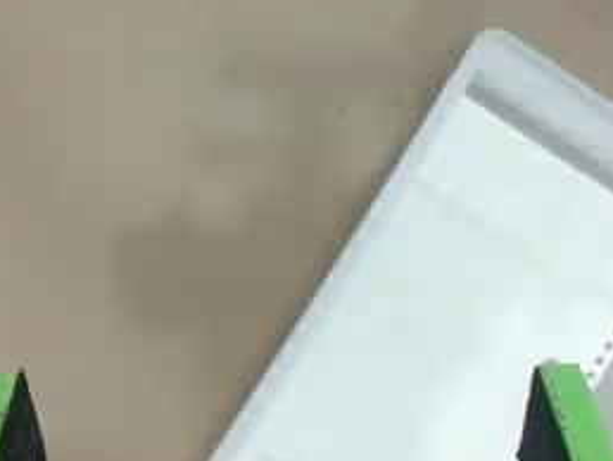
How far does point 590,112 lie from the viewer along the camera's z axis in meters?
0.325

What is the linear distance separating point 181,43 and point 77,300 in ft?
0.415

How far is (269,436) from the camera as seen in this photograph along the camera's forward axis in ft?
1.310

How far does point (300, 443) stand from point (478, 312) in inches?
4.06

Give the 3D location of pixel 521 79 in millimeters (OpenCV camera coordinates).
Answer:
(86, -59, 336)

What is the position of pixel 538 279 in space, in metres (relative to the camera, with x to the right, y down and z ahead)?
(0.108, 0.024, 0.396)

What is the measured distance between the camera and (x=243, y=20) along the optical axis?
37.6 cm

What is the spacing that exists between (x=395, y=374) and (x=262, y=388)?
0.207 feet

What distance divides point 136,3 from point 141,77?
0.033 metres

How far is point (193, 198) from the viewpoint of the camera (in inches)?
15.16

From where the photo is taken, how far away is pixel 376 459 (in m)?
0.403

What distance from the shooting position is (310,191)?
1.271 feet

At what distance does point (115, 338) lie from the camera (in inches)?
15.43

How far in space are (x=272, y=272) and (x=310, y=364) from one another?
0.046 m

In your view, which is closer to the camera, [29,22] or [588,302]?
[29,22]

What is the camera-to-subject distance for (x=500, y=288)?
396 millimetres

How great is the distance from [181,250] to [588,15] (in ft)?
0.716

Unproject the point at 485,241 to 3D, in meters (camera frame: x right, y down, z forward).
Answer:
(0.082, 0.006, 0.391)

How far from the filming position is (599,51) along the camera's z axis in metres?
0.386
